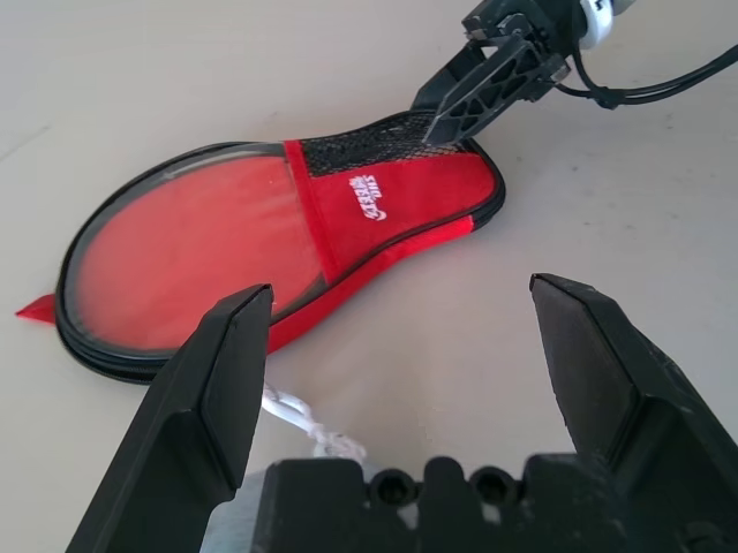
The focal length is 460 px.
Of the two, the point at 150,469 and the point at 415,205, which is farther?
the point at 415,205

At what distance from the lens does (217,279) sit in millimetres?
277

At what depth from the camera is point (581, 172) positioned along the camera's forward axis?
0.324m

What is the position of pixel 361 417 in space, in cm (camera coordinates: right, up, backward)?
(-0.4, -6.8, -22.0)

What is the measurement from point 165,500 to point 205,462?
0.011m

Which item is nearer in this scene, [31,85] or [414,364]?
[414,364]

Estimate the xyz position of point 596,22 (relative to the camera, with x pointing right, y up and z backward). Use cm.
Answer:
(14.0, 15.8, -27.9)

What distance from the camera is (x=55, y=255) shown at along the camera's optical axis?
308mm

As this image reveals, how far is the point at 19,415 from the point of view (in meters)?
0.233

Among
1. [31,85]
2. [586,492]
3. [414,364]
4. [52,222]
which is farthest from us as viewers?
[31,85]

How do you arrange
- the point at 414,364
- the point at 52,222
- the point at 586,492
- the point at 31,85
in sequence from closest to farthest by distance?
the point at 586,492 < the point at 414,364 < the point at 52,222 < the point at 31,85

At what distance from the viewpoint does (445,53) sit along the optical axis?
44.9 centimetres

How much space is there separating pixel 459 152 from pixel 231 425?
0.889 feet

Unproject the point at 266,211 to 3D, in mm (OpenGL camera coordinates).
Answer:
(-70, 45, -309)

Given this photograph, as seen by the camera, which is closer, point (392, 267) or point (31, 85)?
point (392, 267)

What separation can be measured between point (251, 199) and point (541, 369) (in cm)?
21.5

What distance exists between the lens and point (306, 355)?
244 mm

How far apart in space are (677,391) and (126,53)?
596 millimetres

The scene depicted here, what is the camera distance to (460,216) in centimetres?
28.4

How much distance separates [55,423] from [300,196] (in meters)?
0.191

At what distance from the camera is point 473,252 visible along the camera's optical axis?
11.11 inches

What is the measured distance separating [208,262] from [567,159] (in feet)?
0.864

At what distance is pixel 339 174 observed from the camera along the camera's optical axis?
31.7 cm
